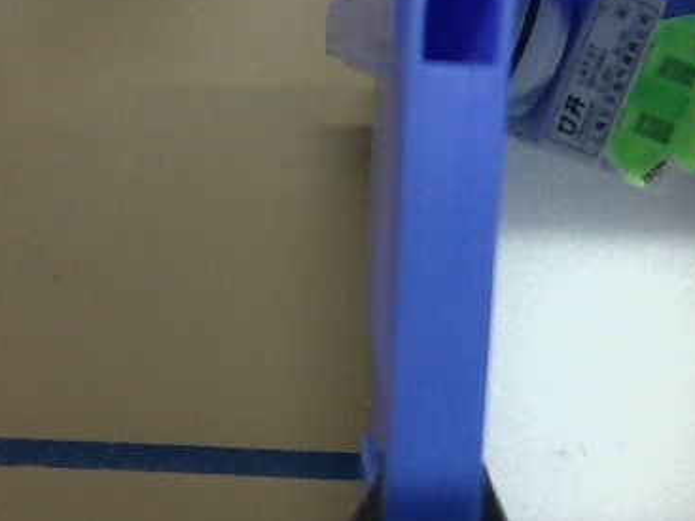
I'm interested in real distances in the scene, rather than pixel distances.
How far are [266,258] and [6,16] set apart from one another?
113mm

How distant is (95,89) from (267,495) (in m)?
0.148

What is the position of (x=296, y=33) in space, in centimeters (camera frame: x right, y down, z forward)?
(-1.7, -7.4, 28.0)

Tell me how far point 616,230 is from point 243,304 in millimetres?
128

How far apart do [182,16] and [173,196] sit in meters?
0.058

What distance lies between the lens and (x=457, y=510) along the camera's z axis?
4.28 inches

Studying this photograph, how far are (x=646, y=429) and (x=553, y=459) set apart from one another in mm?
34

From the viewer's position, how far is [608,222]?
0.293 m

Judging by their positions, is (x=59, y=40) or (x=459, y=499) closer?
(x=459, y=499)

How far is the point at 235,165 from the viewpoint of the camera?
0.287 meters

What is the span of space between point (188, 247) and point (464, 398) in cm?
19.8

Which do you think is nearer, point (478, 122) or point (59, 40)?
point (478, 122)

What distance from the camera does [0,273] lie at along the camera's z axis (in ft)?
0.948

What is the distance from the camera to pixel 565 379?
0.303 m

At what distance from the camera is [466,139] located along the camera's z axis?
0.097 meters

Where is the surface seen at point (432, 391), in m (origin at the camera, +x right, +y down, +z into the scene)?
(0.010, 0.015, 0.105)

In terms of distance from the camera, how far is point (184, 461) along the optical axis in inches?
12.00

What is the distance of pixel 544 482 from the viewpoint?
30.9cm

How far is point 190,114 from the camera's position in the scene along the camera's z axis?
0.930 ft

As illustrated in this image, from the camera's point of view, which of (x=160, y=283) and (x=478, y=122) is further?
(x=160, y=283)

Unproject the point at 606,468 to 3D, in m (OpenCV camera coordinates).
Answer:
(0.090, 0.072, 0.309)
